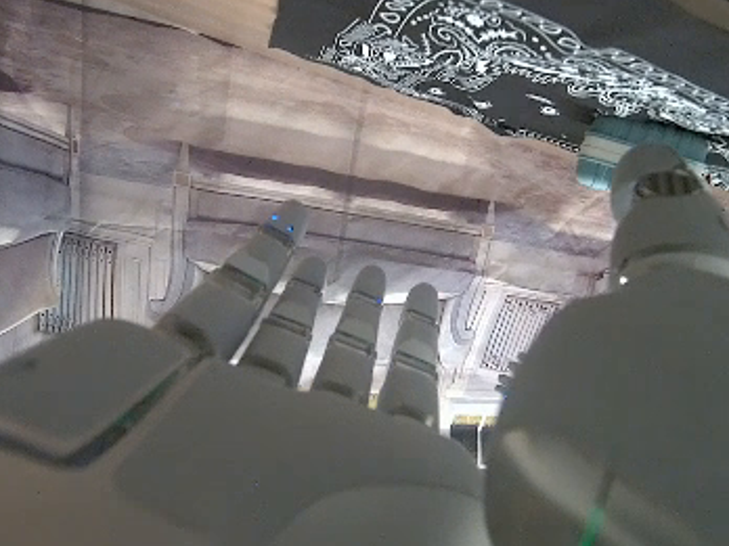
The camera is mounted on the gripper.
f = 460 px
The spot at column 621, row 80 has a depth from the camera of 22.6 cm.
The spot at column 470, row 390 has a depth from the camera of 113.6 cm.
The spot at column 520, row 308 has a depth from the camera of 106.3 cm.
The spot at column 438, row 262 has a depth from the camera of 97.6 cm.
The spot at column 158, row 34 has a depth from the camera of 77.8 cm.
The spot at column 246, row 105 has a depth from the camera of 82.8 cm.
